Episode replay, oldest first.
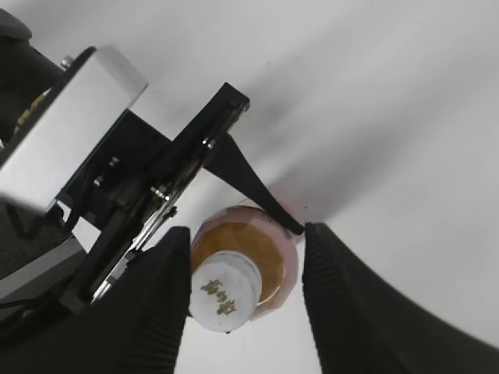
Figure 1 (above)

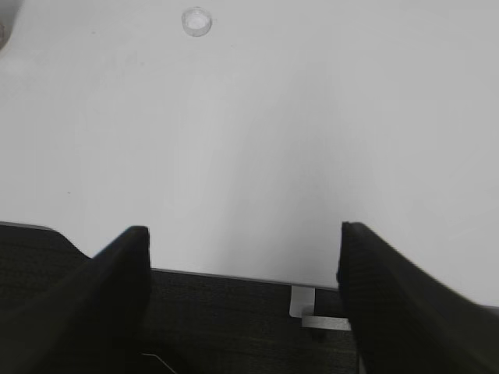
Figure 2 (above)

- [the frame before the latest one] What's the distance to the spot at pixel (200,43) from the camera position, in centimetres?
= 39.5
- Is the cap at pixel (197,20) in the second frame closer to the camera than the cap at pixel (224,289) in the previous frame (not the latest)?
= no
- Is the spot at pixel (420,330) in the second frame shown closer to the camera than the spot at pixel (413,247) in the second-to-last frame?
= yes
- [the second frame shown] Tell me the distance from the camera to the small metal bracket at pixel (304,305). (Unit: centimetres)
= 94.7
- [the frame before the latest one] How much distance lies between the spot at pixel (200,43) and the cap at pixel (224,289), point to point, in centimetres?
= 30.0
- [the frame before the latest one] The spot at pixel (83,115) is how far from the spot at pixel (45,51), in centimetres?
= 33.4
